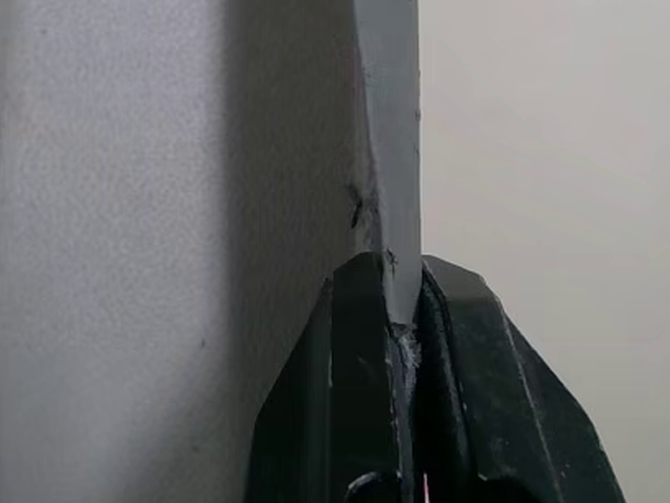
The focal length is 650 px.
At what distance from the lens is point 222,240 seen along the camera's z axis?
10.8cm

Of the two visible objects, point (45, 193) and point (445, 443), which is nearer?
point (445, 443)

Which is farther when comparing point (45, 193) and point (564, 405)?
point (45, 193)

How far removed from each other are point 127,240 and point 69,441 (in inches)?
1.26

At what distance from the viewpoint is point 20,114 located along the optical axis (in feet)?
0.36

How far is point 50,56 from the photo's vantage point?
0.11 m

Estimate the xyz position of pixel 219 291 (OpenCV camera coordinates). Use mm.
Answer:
(-19, 6, 106)

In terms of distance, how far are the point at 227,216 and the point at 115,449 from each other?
40 millimetres

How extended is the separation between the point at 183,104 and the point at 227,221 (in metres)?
0.02

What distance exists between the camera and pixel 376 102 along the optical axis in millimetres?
79

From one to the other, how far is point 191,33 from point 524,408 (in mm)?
90

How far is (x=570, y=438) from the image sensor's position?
63 millimetres

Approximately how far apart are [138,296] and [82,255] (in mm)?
11

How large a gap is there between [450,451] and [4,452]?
67 millimetres

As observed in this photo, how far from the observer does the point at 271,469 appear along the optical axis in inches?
2.41

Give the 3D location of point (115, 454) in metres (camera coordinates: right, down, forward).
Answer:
(-0.032, 0.030, 0.096)

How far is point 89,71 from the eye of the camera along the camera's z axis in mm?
113

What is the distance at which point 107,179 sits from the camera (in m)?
0.11

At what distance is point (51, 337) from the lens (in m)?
0.10

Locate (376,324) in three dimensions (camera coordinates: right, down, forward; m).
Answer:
(0.005, 0.008, 0.072)
